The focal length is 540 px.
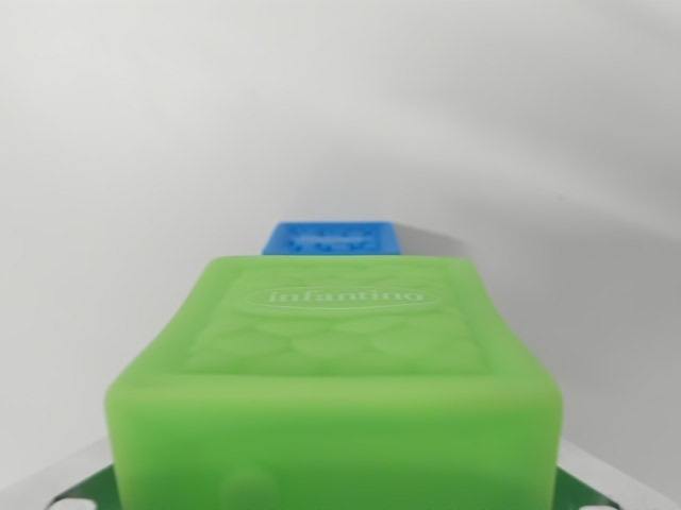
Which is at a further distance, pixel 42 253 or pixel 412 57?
pixel 42 253

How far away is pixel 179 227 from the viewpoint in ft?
0.826

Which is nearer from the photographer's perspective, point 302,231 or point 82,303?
point 302,231

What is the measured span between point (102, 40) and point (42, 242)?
96mm

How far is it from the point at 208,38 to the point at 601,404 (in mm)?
256

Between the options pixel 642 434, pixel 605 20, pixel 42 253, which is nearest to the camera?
pixel 605 20

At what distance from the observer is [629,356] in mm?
269

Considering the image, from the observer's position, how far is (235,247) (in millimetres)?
254

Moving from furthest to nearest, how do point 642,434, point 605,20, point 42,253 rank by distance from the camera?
point 642,434 > point 42,253 > point 605,20

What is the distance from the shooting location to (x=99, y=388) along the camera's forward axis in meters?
0.274

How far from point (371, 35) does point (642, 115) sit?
12.3 centimetres

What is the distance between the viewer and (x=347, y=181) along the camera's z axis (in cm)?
24.6

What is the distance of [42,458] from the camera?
285 millimetres

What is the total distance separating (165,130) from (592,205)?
0.196m

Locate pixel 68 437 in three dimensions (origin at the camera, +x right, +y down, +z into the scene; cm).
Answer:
(-14.5, 9.4, 28.2)

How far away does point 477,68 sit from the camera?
0.762 ft

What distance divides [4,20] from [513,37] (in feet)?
0.704

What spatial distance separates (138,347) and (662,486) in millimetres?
283

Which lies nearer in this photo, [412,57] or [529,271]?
[412,57]

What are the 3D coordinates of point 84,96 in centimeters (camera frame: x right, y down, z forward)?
(-11.5, -7.0, 23.6)

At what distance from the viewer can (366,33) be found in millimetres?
229

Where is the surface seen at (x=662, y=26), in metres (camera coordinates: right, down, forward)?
(0.132, -0.097, 0.227)

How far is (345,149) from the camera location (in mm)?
242
